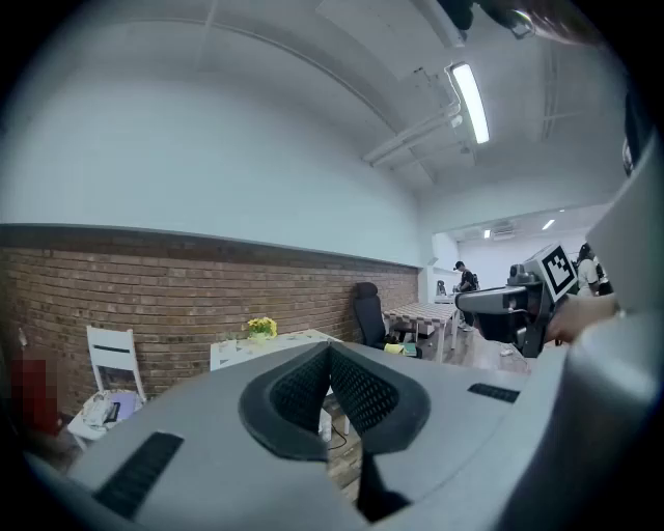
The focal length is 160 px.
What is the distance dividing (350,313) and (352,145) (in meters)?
2.128

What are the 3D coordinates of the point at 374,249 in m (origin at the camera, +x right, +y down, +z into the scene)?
(0.534, -0.199, 1.762)

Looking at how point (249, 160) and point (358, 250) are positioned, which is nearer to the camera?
point (249, 160)

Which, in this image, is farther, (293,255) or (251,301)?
(293,255)

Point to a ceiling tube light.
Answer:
[468, 99]

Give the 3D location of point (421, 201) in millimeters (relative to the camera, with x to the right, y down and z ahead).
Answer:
(2071, -1436, 3000)

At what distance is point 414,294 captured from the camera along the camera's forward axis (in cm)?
272.2

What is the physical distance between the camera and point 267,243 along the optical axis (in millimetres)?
1013

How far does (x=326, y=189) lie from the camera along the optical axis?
1381 mm

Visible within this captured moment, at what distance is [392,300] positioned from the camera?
7.168 feet

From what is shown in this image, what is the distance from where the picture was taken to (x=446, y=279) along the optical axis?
4260 mm

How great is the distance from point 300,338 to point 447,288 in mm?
5131

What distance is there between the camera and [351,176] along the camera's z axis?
1650 millimetres

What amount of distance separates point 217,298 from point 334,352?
1076mm

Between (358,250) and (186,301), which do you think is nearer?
(186,301)

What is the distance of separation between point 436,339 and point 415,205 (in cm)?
278.1

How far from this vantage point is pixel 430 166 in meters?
2.472

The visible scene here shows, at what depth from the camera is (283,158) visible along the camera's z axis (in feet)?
3.656
